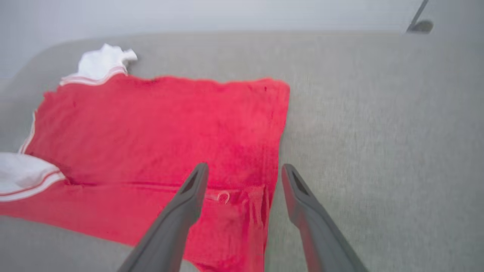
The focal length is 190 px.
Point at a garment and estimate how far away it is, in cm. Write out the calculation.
Pixel: (128, 130)
Opposite edges: (130, 245), (155, 78)
Size in the image = √((155 - 130)² + (245 - 78)²) = 169 px
Actual size ≈ 23.3 cm
Distance from the camera = focal length × actual size / size in the image = 190 × 23.3 / 169 = 26.2 cm
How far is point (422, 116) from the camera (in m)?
0.20
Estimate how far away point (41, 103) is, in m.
0.32
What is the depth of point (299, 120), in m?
0.22
